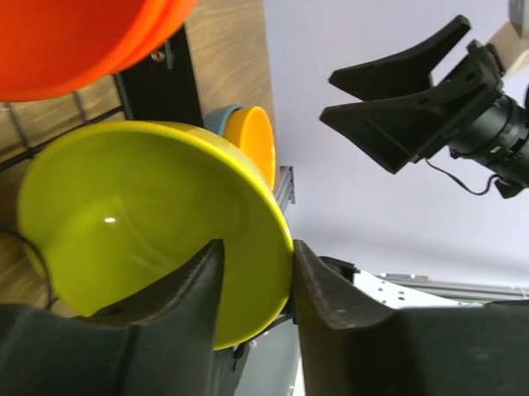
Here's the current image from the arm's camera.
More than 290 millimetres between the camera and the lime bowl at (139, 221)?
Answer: no
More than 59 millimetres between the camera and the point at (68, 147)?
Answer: yes
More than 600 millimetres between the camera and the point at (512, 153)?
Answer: no
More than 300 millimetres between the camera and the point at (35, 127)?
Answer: no
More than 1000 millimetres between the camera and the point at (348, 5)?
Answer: no
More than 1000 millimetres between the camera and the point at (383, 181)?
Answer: no
